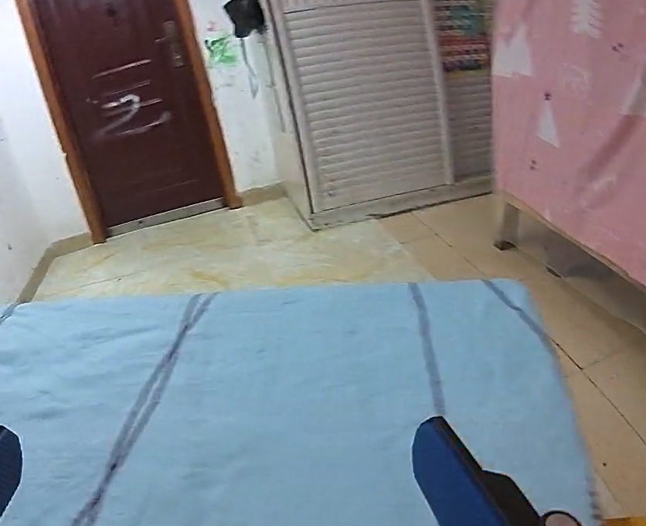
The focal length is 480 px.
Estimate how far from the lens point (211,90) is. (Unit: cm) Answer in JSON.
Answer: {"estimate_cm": 245.4}
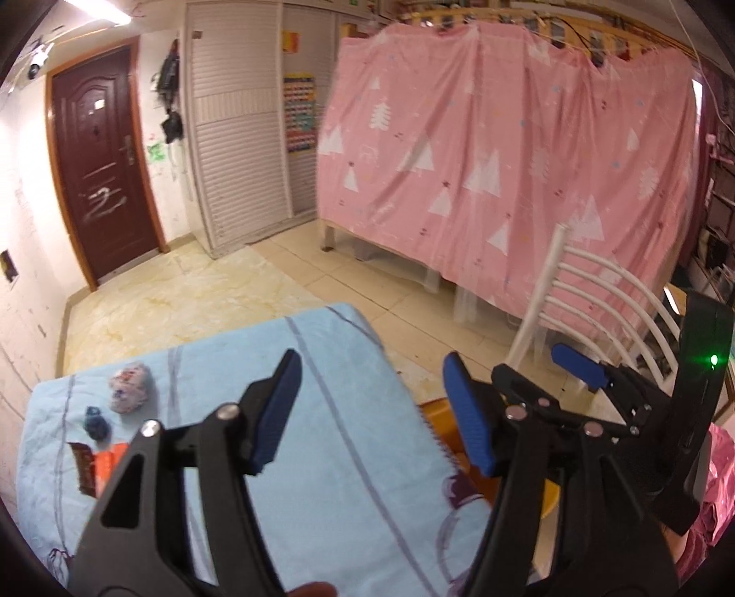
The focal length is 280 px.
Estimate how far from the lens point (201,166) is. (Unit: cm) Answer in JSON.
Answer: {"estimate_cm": 156.2}
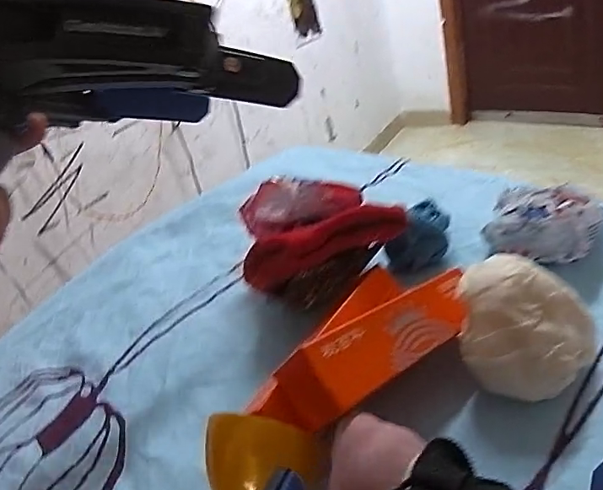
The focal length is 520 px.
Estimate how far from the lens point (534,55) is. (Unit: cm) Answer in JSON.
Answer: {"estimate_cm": 229.9}
